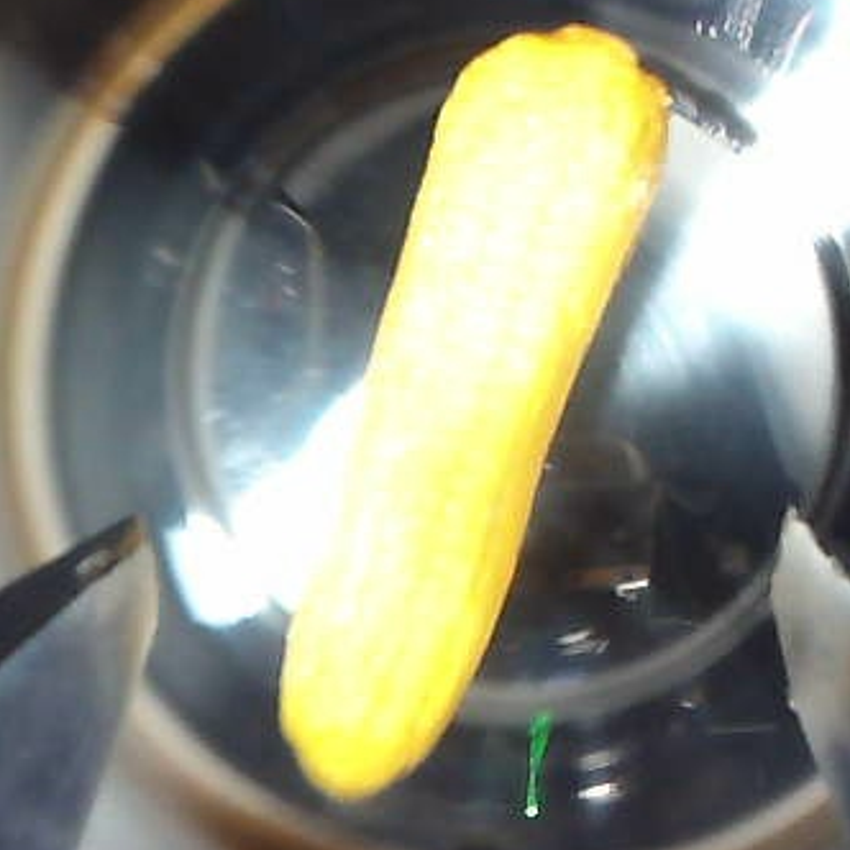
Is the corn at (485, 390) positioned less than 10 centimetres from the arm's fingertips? yes
